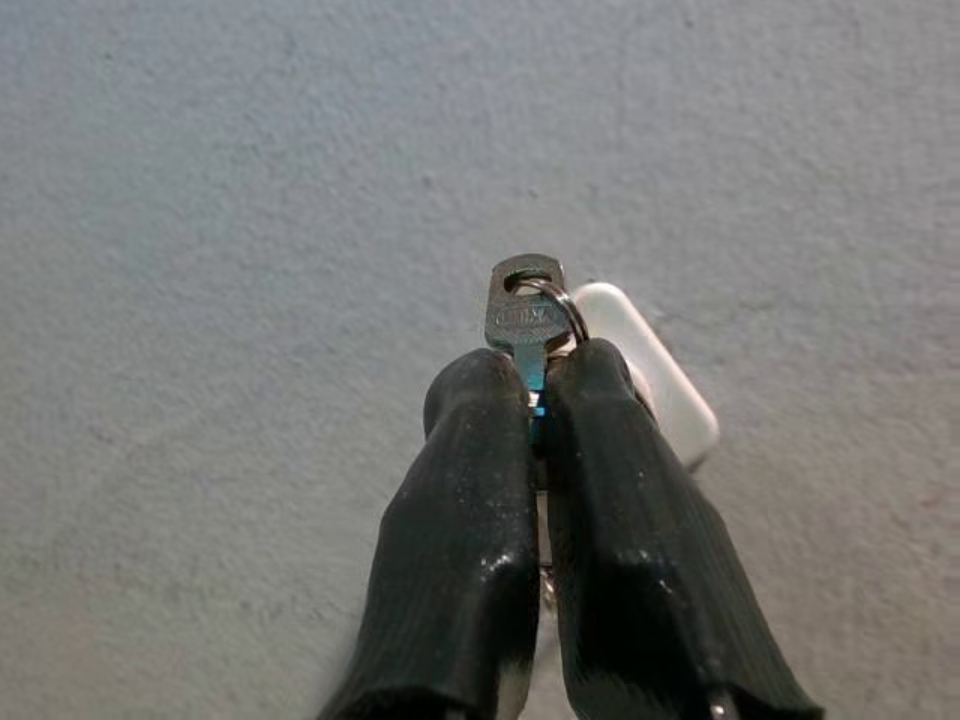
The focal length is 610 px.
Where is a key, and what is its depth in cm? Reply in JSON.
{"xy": [528, 326], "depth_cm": 11.4}
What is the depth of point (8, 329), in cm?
16.8
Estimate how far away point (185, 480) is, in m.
0.158
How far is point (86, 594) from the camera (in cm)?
17.1
